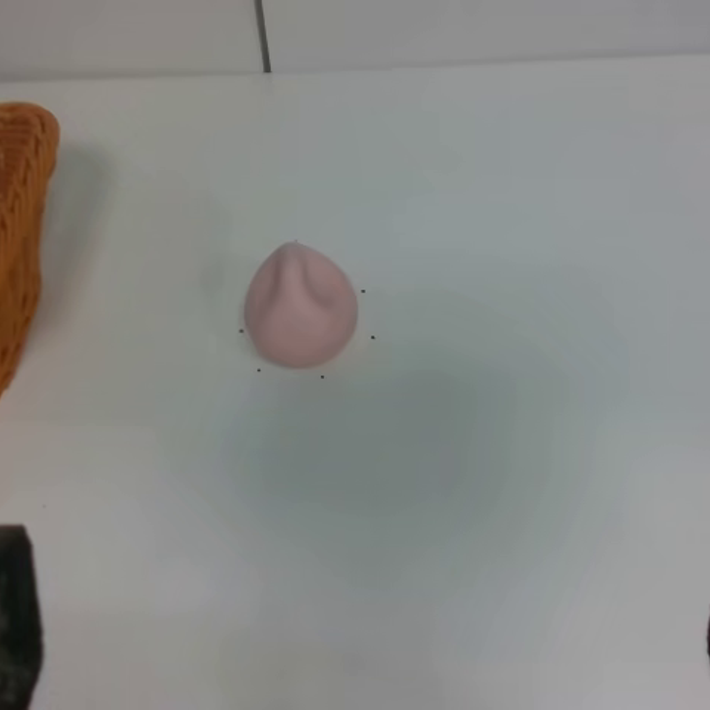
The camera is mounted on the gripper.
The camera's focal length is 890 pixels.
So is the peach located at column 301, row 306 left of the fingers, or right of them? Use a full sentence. To line up with the peach located at column 301, row 306, the gripper must shift left.
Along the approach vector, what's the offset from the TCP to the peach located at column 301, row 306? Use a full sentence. For the fingertips to be even with the peach located at column 301, row 306, the arm must advance 0.357 metres.
